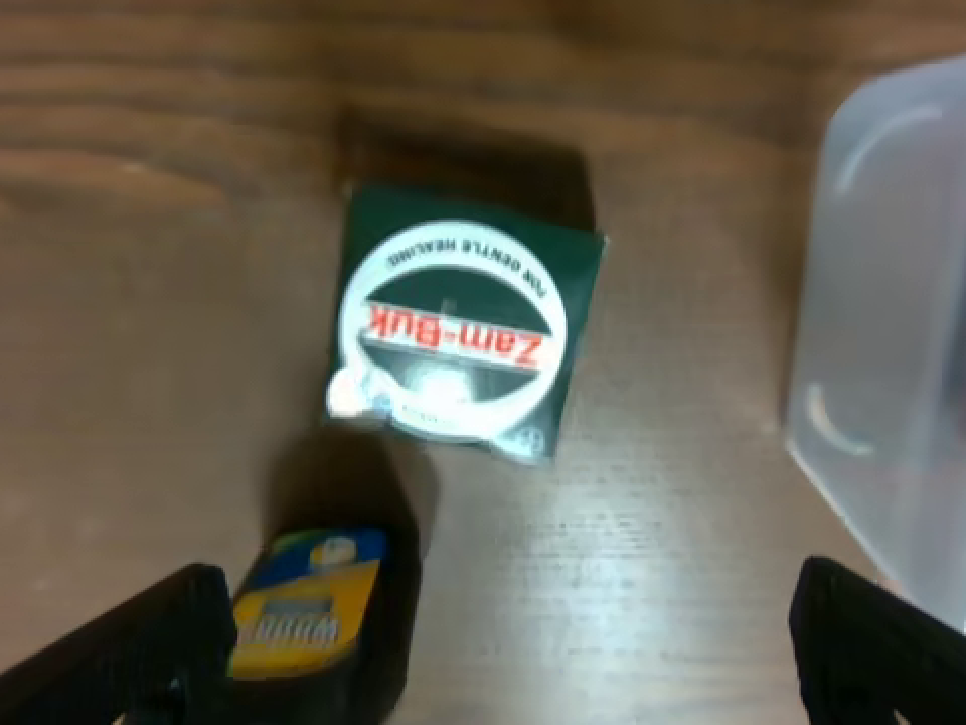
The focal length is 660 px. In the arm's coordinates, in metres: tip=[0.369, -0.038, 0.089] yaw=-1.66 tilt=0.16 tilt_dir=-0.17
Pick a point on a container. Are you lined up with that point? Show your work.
Container: pixel (962, 403)
Where the gripper would land: (488, 407)
Gap right in the image ≈ 0.143 m
Gap up in the image ≈ -0.007 m
Image right, in the arm's axes = (cos(yaw), sin(yaw)) = (cos(-1.66), sin(-1.66)) = (-0.089, -0.996)
Image up, in the arm's axes = (-sin(yaw), cos(yaw)) = (0.996, -0.089)
Move = gap right * image right + gap up * image up = 0.143 * (-0.089, -0.996) + (-0.007) * (0.996, -0.089) = (-0.020, -0.142) m
New position = tip + move = (0.369, -0.038) + (-0.020, -0.142) = (0.349, -0.180) m
Distance to move = sqrt((-0.020)^2 + (-0.142)^2) = 0.143 m
Lined up (within 0.02 m)? 0.143 >= 0.02, so no
